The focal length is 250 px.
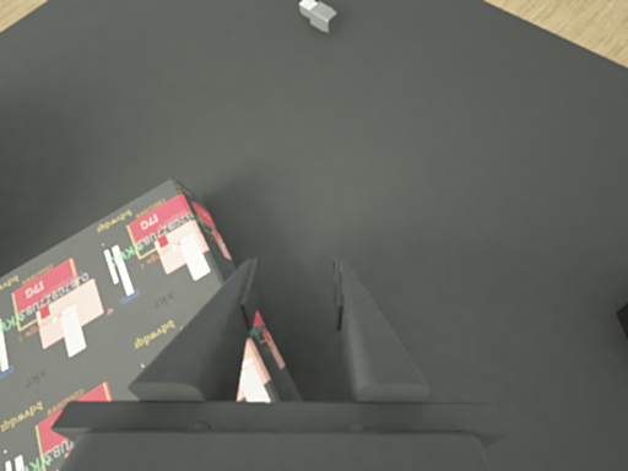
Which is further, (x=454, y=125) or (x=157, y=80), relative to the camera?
(x=157, y=80)

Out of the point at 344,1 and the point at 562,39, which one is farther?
the point at 344,1

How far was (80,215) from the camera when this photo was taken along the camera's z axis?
0.523ft

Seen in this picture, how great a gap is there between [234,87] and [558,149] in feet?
0.67

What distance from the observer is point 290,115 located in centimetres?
16.3

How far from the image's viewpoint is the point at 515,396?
10.7 cm

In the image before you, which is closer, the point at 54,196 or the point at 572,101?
the point at 572,101

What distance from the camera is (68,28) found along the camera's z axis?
0.22 m

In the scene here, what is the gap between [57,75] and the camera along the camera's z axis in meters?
0.20

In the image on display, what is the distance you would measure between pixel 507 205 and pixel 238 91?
183 millimetres

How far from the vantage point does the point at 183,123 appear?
0.17 metres

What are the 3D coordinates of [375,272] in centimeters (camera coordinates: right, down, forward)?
(3.2, 1.9, 12.9)

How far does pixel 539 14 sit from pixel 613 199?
1520 millimetres

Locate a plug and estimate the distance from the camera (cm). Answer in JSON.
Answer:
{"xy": [319, 15], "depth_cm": 17.3}

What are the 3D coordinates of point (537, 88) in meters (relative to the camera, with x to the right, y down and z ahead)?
(0.134, -0.088, 0.149)

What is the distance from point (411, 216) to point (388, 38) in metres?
0.13

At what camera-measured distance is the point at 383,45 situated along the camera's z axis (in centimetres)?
17.1

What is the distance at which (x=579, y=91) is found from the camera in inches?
5.71
